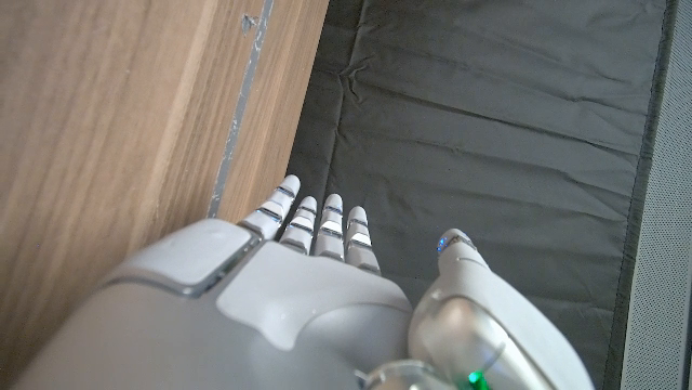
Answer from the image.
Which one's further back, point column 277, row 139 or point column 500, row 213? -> Point column 500, row 213.
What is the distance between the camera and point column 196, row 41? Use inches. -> 6 inches.
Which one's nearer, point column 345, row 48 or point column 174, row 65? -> Point column 174, row 65.
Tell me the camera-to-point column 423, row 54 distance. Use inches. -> 22 inches.
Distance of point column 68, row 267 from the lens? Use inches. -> 4 inches.
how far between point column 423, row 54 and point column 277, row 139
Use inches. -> 16 inches.
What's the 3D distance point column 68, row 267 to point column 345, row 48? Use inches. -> 23 inches.
